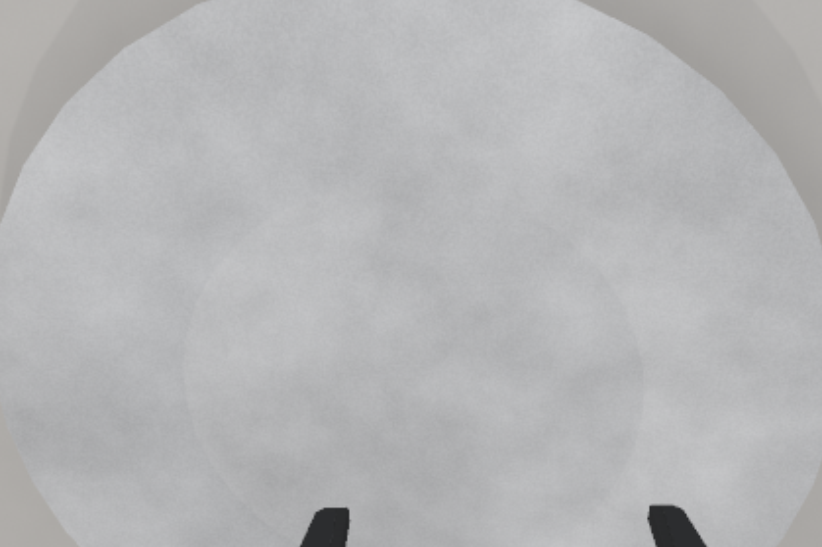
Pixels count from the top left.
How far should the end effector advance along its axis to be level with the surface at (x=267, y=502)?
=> 73 mm.
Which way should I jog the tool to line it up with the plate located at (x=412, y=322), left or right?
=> Left.
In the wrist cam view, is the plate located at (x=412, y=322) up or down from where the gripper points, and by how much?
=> Up by 4 mm.
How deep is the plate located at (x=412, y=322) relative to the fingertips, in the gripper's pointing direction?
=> 75 mm.
